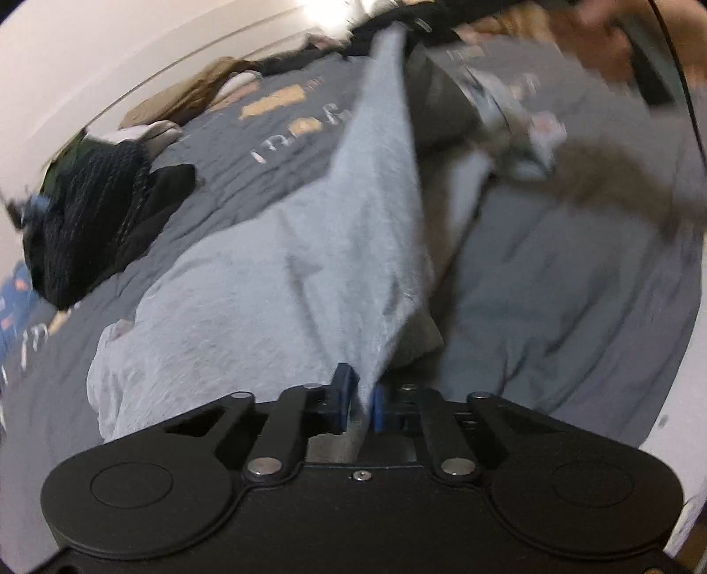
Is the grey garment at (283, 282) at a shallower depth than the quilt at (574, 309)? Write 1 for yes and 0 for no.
0
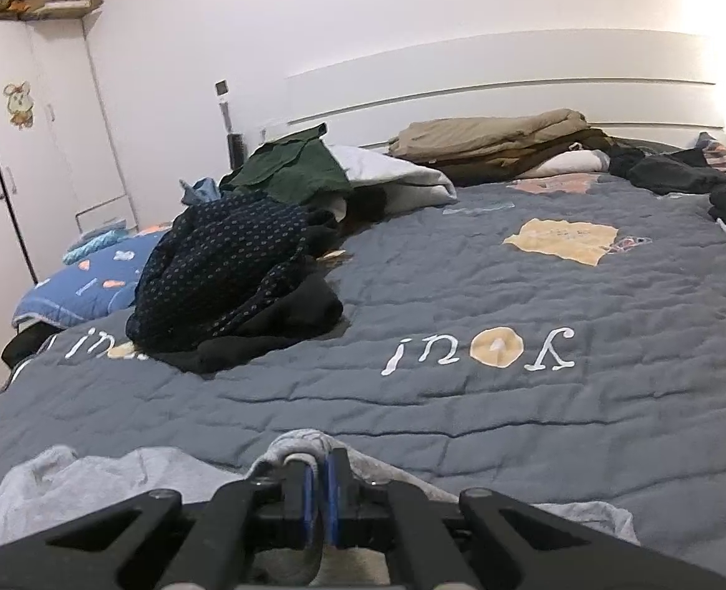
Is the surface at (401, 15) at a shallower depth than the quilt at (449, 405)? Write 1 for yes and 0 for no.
0
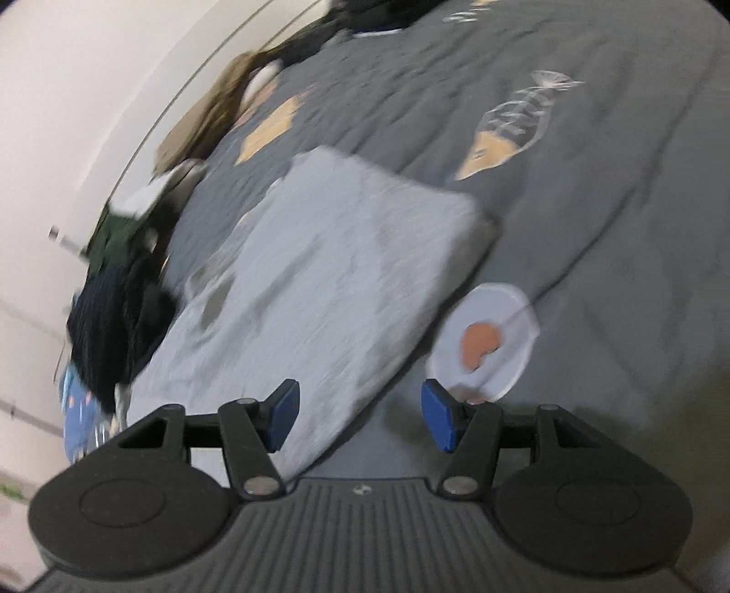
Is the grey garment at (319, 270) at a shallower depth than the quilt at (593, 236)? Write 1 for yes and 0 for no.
0
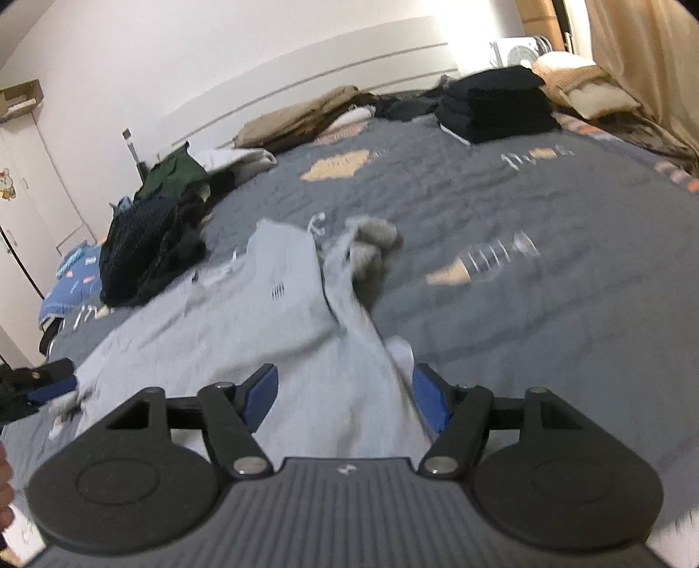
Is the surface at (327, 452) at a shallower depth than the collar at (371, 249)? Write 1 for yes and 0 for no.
1
